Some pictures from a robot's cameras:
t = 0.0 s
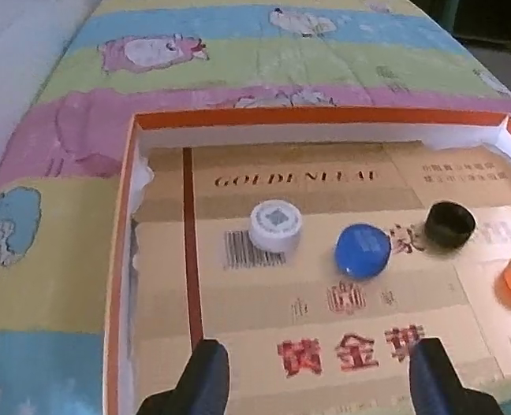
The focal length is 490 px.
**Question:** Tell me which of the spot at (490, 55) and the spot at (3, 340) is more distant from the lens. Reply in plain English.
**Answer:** Probably the spot at (490, 55).

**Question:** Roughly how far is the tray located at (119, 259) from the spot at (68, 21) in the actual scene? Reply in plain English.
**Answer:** The distance is about 0.444 m.

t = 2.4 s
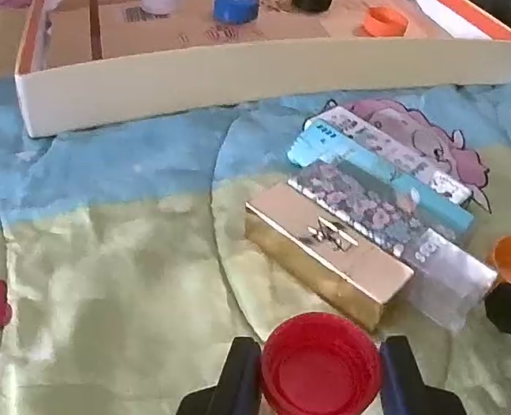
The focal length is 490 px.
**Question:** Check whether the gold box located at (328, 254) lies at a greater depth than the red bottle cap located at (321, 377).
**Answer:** Yes.

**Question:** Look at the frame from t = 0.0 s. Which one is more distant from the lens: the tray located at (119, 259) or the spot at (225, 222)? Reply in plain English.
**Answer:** My answer is the spot at (225, 222).

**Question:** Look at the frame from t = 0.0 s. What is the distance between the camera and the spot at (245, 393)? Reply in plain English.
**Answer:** I'd estimate 0.207 m.

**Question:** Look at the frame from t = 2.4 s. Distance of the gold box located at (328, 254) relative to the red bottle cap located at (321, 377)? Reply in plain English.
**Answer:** Close to 0.047 m.

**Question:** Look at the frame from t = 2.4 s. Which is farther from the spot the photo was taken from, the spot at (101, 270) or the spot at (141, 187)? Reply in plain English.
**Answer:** The spot at (141, 187) is the farther one.

